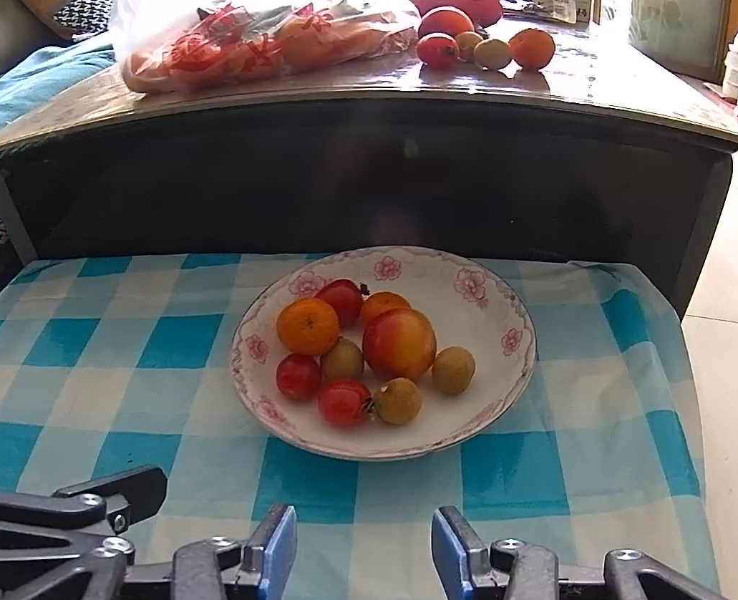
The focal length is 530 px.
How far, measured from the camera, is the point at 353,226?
40.5 centimetres

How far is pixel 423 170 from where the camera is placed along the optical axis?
366 mm

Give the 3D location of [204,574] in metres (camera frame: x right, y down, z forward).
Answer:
(-0.027, 0.044, 0.075)

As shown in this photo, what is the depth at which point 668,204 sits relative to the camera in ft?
1.137

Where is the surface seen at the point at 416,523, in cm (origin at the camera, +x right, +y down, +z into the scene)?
(2.4, 10.8, 24.3)

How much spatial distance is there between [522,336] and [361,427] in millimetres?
105

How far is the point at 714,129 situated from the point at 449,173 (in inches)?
7.50

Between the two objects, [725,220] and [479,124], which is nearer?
[479,124]

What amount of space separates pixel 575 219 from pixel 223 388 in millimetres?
275

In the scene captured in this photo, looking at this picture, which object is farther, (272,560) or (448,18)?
(448,18)

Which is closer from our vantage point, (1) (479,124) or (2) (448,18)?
(1) (479,124)

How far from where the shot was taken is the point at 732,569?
0.427 meters

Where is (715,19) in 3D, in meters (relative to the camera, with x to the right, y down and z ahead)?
(1.658, -1.466, 1.937)

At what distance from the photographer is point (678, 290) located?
388mm

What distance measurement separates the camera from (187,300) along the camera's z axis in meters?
0.401

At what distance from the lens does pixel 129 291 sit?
414 millimetres

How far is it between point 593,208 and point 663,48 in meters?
2.544

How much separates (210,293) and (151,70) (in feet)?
0.593

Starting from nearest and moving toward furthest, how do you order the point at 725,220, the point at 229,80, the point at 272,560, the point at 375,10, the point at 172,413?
the point at 272,560 → the point at 172,413 → the point at 229,80 → the point at 375,10 → the point at 725,220

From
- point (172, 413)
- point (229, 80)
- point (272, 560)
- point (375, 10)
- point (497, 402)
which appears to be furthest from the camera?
point (375, 10)

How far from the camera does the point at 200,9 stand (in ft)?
1.149

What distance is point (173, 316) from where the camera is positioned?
1.266 feet

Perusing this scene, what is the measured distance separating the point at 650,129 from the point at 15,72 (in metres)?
1.118
